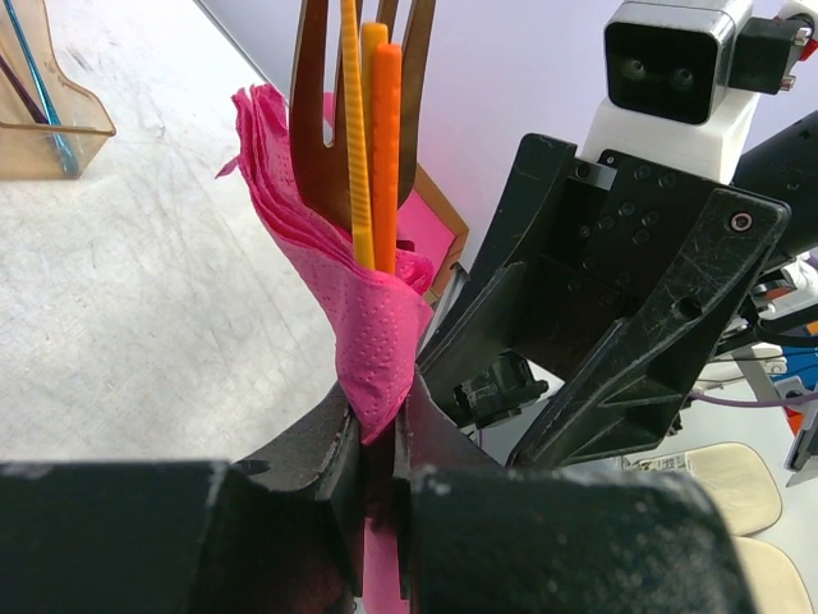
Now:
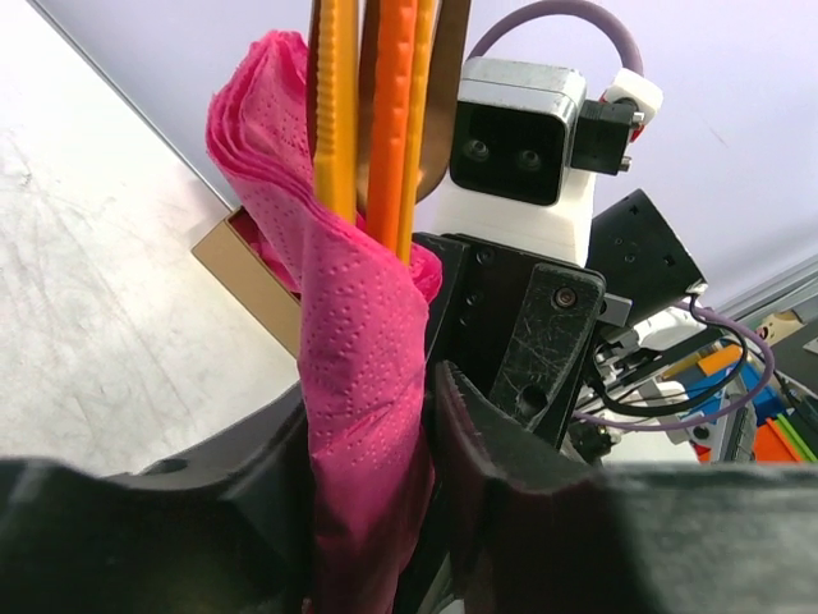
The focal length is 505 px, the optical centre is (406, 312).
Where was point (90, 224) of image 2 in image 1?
[213, 172]
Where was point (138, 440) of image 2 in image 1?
[260, 369]
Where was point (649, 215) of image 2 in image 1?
moved
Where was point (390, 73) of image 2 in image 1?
moved
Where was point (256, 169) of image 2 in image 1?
moved
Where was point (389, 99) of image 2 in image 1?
moved
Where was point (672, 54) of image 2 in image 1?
out of view
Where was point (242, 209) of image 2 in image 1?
hidden
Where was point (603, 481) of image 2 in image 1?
on the gripper
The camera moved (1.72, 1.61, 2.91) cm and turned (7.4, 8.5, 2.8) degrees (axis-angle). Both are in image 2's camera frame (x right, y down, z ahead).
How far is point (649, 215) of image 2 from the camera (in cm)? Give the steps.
Match in image 1: it moved, so can't triangulate
Depth ≈ 21.9 cm
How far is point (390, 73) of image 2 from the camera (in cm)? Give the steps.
Match in image 1: it moved, so can't triangulate
Depth ≈ 7.7 cm
